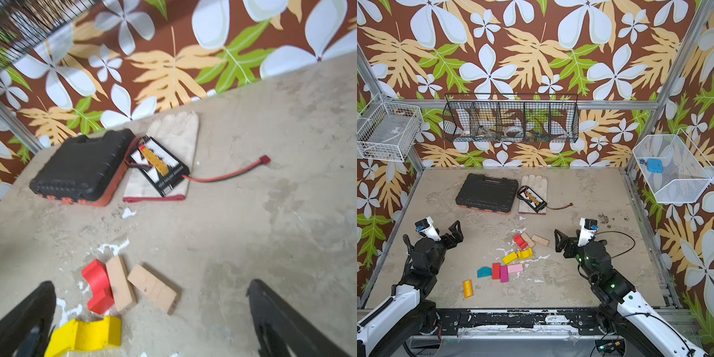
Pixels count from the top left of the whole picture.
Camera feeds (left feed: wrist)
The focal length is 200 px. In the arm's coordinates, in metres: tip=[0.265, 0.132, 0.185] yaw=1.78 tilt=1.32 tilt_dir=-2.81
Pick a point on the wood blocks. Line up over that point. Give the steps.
Wood blocks: pixel (120, 284)
Where the gripper would land: (225, 353)
Gap right in the image ~ -0.125 m
Gap up in the image ~ 0.081 m
Image right, in the arm's axes = (cos(yaw), sin(yaw)) = (cos(1.78), sin(1.78)) = (-0.208, 0.978)
Image up, in the arm's axes = (-sin(yaw), cos(yaw)) = (-0.978, -0.208)
Move = gap right * image right + gap up * image up = -0.125 * (-0.208, 0.978) + 0.081 * (-0.978, -0.208) = (-0.053, -0.139) m
New position = tip + move = (0.265, 0.132) + (-0.053, -0.139) = (0.212, -0.007) m
Distance to move = sqrt((-0.053)**2 + (-0.139)**2) = 0.149 m
Lined up to begin with (within 0.02 m)? 0.149 >= 0.02, so no
